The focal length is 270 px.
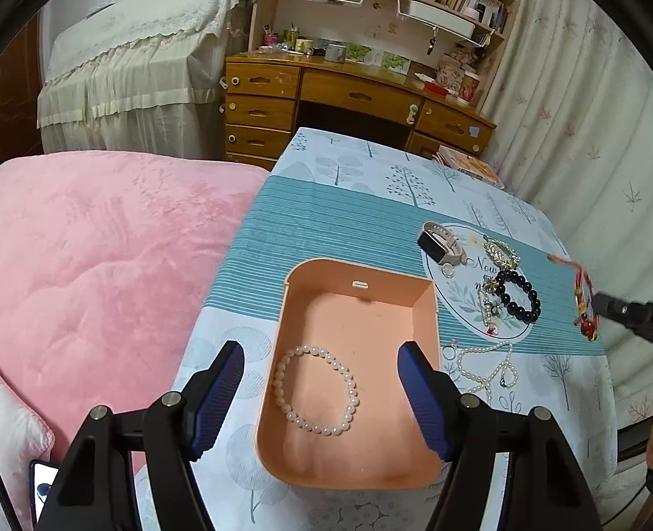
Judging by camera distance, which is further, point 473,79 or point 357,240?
point 473,79

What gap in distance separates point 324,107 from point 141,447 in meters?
1.199

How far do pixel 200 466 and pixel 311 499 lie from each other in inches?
3.45

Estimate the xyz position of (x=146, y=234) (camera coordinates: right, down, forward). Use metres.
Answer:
(-0.339, -0.063, 0.430)

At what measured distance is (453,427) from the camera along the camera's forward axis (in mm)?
63

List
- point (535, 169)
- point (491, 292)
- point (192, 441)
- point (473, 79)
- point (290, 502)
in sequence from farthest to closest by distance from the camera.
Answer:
1. point (473, 79)
2. point (535, 169)
3. point (491, 292)
4. point (290, 502)
5. point (192, 441)

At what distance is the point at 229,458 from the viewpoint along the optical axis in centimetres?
15.5

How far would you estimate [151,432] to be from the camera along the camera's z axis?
0.175 ft

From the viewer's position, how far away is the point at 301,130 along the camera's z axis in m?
0.514

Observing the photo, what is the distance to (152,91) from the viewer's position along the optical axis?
84.4 centimetres

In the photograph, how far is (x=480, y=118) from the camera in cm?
88.7

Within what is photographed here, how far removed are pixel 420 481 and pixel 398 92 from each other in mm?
1157

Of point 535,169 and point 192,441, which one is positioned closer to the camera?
point 192,441

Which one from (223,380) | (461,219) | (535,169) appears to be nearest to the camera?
(223,380)

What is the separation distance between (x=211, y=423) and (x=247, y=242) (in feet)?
0.788

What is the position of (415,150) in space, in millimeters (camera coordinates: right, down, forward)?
(390, -504, 1071)

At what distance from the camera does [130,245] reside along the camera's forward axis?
408mm

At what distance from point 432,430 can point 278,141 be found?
1.260 m

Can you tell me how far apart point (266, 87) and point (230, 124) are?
261mm

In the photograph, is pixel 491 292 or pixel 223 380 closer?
pixel 223 380

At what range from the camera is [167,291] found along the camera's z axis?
37.2cm

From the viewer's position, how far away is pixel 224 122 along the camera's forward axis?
1135 millimetres

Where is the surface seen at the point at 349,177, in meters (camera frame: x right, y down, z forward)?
(0.037, -0.140, 0.417)
